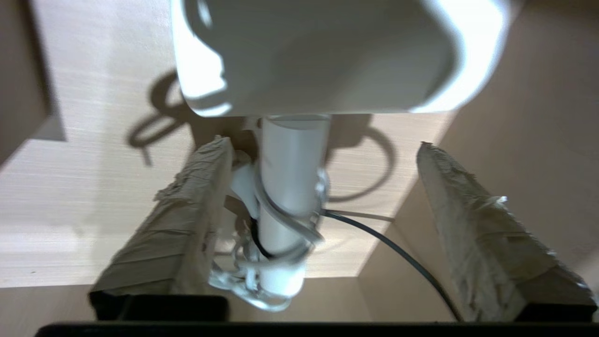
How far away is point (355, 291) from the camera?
29.4 centimetres

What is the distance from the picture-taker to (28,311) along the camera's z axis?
0.728 ft

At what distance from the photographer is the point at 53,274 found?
23.5 cm

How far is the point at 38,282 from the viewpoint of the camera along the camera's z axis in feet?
0.768

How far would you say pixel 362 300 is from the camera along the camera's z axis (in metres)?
0.287

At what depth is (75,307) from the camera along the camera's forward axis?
234 mm
